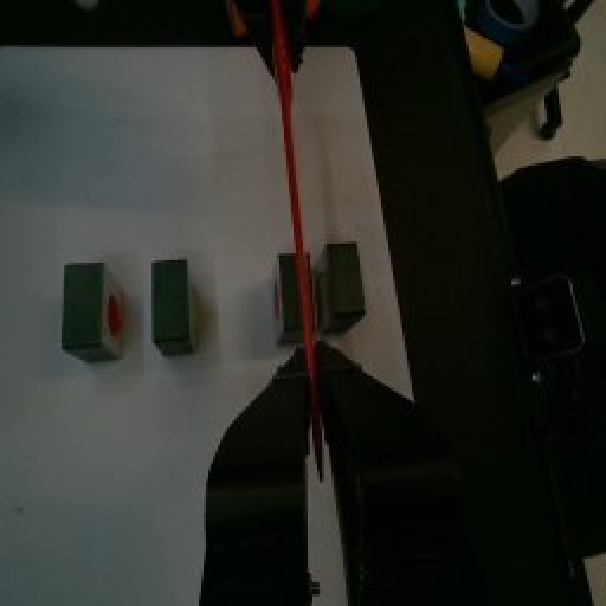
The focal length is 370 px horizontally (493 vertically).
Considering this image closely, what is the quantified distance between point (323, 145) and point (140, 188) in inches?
5.42

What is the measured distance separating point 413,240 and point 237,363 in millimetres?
146

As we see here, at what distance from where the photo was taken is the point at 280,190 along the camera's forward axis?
0.892 feet

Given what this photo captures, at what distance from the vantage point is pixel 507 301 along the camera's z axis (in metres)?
0.274

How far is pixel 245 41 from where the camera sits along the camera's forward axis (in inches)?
11.84

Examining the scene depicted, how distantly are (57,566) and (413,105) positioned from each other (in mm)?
344

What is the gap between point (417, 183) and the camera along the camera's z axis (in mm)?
288

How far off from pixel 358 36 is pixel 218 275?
7.95 inches

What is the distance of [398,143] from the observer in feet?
0.966

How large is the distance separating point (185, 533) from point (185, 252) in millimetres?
135

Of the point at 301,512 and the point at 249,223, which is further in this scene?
the point at 249,223

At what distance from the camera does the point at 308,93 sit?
295mm

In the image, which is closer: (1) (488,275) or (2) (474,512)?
(2) (474,512)

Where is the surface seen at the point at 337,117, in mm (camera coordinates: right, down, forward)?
(26, -113, 293)

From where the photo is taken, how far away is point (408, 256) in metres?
0.272

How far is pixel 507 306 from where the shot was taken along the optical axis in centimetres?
27.3

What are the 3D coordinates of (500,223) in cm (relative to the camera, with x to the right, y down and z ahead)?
(15.6, -4.8, 28.8)

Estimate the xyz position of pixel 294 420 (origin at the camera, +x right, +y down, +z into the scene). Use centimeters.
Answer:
(-0.2, 2.1, 8.8)

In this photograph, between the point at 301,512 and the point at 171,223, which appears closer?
the point at 301,512

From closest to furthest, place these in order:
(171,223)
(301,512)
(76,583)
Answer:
1. (301,512)
2. (76,583)
3. (171,223)

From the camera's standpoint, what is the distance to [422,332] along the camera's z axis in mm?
260

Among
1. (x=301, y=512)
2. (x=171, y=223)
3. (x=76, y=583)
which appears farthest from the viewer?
(x=171, y=223)
